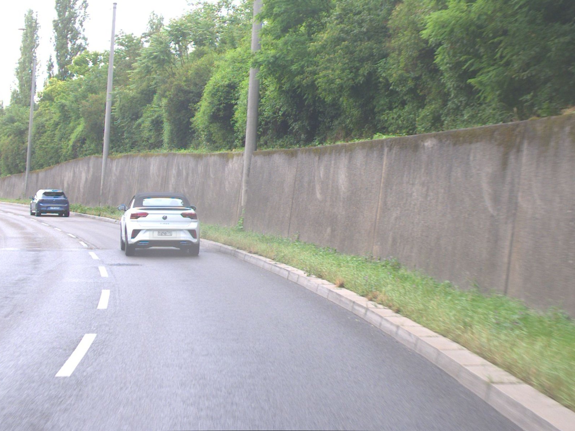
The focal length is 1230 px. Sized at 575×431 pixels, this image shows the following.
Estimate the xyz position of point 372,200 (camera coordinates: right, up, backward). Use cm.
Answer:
(162, 29, -2353)

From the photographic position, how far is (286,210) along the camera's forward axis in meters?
32.7

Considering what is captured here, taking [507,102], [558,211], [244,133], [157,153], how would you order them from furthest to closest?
1. [157,153]
2. [244,133]
3. [507,102]
4. [558,211]

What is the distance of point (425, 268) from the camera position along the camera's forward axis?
1889 cm

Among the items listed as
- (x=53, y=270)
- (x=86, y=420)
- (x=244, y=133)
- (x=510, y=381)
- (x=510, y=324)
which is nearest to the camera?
(x=86, y=420)

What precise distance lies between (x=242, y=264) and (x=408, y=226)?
20.0 ft

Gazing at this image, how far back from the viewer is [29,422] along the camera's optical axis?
8.46m

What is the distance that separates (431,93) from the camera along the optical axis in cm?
2419

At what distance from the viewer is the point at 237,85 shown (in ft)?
147

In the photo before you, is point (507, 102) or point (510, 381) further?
point (507, 102)

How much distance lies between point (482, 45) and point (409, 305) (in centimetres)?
750

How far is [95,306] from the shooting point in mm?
16596

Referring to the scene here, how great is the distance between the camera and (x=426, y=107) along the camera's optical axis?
26.7 m

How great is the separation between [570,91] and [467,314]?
674cm

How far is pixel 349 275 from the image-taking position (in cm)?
1906

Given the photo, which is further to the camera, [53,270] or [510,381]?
[53,270]

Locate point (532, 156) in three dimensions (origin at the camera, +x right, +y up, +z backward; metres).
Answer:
(2.86, 0.69, -14.46)

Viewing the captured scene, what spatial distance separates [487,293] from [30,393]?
695cm

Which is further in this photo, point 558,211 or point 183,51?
point 183,51

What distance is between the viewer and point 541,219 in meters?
13.7

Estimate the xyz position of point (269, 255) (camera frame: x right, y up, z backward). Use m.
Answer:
(-0.39, -0.87, -26.89)

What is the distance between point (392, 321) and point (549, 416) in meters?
6.04

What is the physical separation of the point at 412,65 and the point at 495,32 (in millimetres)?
3706
